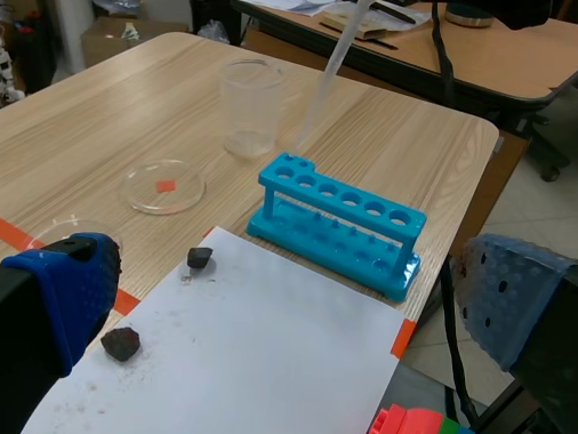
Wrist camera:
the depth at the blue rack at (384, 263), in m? 0.420
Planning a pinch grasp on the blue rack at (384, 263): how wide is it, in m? 0.078
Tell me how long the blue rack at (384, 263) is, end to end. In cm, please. 16.2
